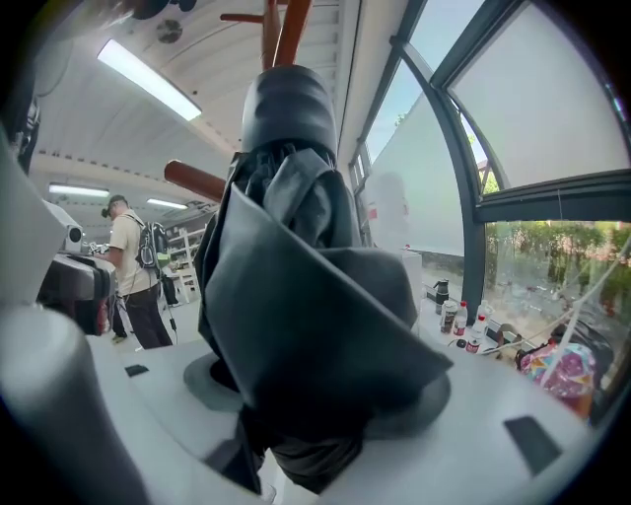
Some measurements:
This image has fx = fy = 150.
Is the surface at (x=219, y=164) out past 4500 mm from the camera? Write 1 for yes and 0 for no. 0
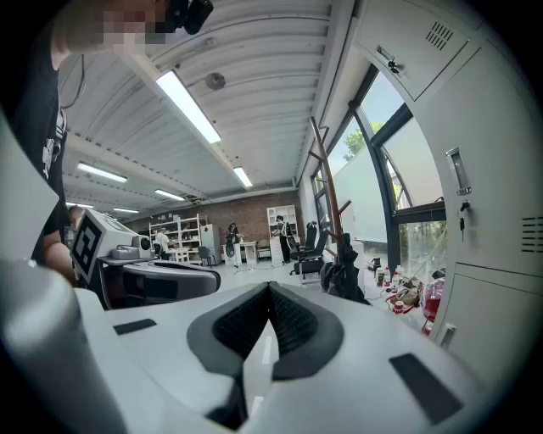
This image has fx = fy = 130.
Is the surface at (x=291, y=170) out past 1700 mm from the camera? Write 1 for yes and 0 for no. 1
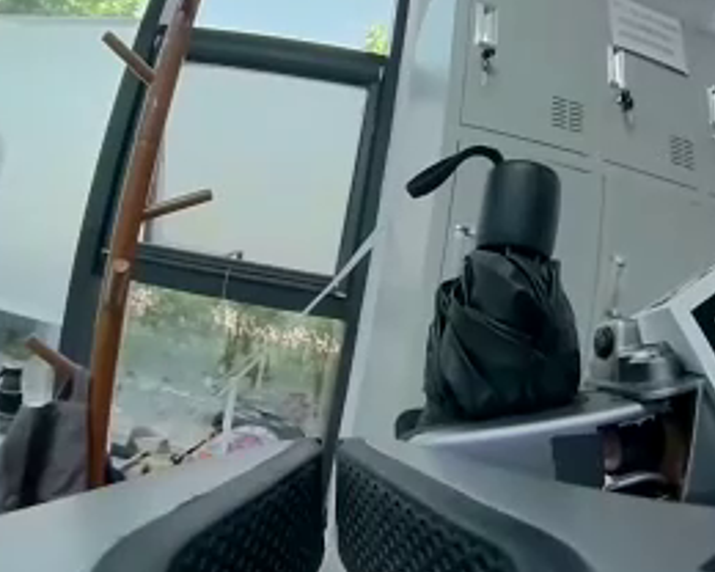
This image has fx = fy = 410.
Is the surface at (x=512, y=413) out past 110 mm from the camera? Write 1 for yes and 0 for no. 1
